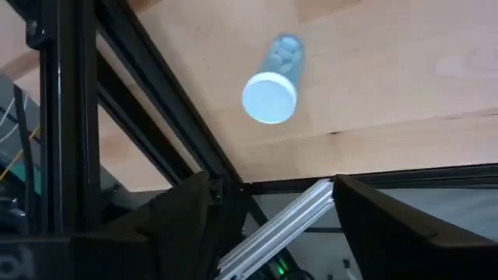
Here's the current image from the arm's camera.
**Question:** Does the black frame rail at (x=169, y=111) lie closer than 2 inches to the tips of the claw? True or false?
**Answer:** false

